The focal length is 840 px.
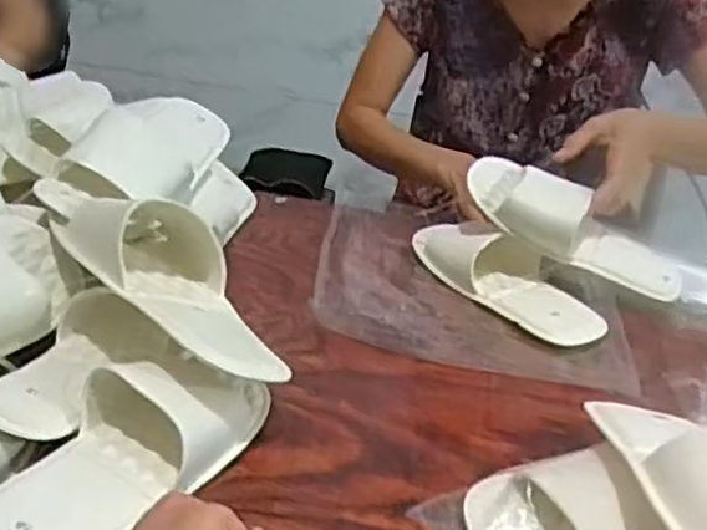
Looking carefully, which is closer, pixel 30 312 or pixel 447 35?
pixel 30 312

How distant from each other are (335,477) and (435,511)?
0.076 m

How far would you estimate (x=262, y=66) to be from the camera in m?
2.328

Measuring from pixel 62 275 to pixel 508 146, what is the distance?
675 mm

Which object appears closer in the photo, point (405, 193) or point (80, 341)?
point (80, 341)

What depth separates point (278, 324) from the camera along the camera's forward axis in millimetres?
733

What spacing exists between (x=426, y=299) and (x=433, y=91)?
49.1 centimetres

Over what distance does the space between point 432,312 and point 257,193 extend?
31.7 centimetres

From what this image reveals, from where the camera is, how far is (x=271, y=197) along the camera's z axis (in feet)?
3.281

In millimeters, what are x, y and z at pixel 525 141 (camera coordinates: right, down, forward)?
(231, -166, 1140)

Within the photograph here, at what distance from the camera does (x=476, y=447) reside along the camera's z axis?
2.006ft

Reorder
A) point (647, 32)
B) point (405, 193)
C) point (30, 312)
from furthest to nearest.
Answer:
point (405, 193), point (647, 32), point (30, 312)

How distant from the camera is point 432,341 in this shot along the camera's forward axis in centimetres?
73.8

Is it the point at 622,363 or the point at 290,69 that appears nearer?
the point at 622,363

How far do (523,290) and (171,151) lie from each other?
0.361 m

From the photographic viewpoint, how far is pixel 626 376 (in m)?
0.718

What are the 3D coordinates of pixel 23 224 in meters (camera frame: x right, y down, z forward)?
(-0.272, -0.033, 0.688)

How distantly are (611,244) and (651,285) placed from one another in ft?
0.195

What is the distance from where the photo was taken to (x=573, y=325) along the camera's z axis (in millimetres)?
780

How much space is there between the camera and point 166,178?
74.0 centimetres

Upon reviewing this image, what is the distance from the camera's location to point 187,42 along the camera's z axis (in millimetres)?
2332

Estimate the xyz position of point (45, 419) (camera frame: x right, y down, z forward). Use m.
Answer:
(-0.209, 0.105, 0.567)

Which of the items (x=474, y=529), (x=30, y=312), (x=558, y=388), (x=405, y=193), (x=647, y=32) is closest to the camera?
(x=474, y=529)
